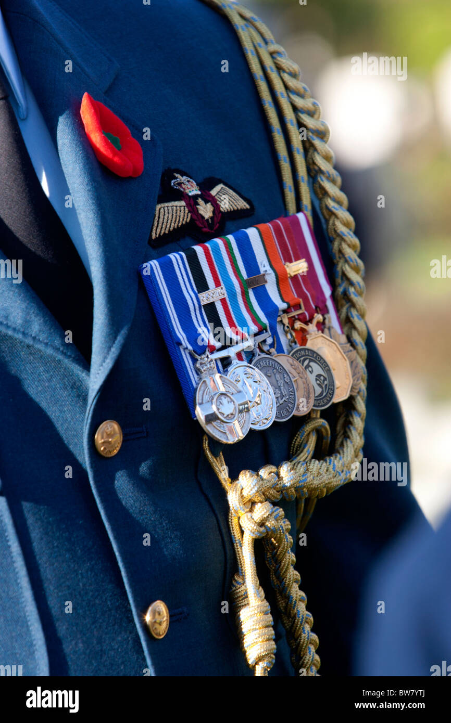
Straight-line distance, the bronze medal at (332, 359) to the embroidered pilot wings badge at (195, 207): 0.11 m.
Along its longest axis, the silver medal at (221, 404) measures 0.05 m.
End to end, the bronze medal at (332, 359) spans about 0.05 m.
